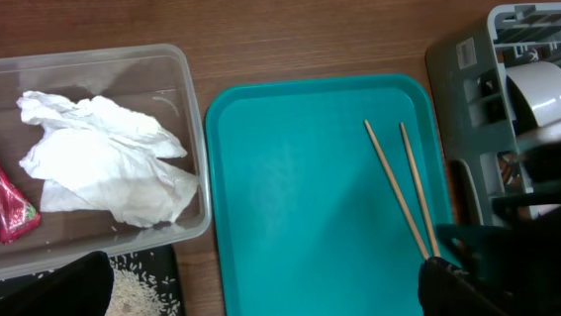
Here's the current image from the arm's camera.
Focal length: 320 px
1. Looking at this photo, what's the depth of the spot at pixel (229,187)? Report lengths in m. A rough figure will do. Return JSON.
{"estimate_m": 0.39}
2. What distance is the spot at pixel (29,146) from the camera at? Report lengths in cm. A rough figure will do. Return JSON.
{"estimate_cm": 35}
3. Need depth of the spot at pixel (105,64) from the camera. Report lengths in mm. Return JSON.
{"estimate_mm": 300}
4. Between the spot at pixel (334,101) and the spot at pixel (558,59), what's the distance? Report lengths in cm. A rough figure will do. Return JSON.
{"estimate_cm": 34}
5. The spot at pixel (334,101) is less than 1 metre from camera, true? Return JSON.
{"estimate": true}
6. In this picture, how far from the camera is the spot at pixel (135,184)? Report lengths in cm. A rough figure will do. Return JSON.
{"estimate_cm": 35}
